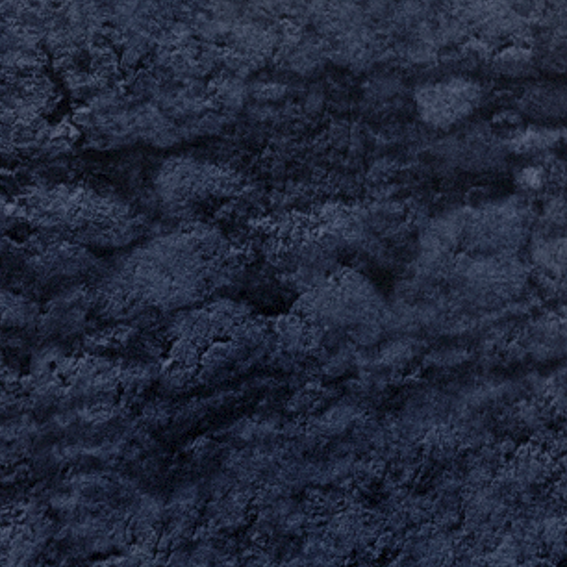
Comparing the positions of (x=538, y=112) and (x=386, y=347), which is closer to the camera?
(x=386, y=347)

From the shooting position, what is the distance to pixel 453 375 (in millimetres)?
1633

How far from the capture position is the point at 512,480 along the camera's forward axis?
171 centimetres

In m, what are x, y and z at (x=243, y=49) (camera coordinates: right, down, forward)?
(-0.10, -0.59, 1.40)

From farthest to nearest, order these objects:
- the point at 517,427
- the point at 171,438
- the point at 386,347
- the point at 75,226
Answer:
the point at 517,427 → the point at 386,347 → the point at 171,438 → the point at 75,226

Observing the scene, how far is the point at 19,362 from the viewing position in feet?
4.11

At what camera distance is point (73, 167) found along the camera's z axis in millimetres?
1271

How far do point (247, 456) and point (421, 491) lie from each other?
48 centimetres

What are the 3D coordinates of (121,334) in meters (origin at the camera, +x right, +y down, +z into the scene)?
(-0.35, 0.10, 1.32)

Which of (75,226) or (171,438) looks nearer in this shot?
(75,226)

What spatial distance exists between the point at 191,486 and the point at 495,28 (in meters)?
1.48

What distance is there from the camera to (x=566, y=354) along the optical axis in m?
1.77

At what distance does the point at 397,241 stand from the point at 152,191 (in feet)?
2.13

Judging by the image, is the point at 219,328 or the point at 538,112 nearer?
the point at 219,328

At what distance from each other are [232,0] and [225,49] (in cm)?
13

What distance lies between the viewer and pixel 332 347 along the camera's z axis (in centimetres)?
151

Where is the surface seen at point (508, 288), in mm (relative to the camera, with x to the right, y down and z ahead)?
(633, 1, 1695)

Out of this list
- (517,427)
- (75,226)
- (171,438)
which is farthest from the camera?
(517,427)

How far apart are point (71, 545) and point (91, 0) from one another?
3.83 feet

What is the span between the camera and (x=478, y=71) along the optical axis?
165 centimetres

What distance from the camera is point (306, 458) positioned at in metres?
1.49

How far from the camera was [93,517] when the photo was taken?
1321 mm

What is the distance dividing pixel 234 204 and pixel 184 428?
52cm
